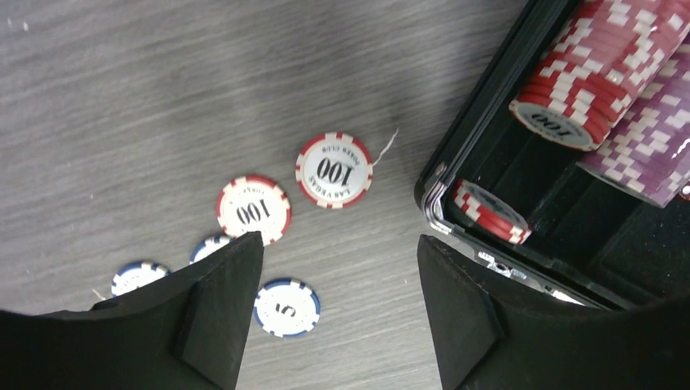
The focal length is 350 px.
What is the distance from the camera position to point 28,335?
0.043 meters

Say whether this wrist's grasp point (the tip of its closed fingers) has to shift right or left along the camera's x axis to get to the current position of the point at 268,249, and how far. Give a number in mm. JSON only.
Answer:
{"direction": "left", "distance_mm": 40}

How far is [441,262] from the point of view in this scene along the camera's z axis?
11.3 centimetres

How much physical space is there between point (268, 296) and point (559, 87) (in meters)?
0.178

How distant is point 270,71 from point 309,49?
0.071 ft

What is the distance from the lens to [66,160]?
0.180 meters

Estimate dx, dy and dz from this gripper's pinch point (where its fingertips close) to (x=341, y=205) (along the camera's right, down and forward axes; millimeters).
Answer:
(1, -13, 39)

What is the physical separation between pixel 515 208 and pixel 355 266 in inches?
3.59

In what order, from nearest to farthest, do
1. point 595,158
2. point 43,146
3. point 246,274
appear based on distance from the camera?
point 246,274 < point 595,158 < point 43,146

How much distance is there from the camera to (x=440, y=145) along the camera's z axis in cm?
16.9

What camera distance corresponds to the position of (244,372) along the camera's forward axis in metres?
0.229

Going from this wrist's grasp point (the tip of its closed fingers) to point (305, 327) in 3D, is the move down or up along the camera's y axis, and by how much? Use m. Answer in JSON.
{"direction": "down", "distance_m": 0.062}

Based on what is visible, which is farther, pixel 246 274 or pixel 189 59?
pixel 189 59

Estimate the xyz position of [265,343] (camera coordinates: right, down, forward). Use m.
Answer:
(-0.050, 0.093, 0.222)

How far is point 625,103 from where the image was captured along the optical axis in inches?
5.17

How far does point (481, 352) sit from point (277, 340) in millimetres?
168

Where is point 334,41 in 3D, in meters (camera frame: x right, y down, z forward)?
(-0.005, -0.073, 0.164)

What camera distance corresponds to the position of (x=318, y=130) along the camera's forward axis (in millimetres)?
178

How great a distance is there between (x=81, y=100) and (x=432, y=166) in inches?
6.84

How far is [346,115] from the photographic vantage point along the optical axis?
176 mm

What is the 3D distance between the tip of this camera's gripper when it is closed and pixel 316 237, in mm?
50

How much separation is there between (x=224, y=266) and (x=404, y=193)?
11.2 centimetres

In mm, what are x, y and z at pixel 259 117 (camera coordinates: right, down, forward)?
(-43, -39, 175)

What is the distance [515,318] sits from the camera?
65mm

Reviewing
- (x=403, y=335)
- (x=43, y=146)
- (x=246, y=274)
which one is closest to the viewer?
(x=246, y=274)

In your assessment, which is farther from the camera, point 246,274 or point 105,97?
point 105,97
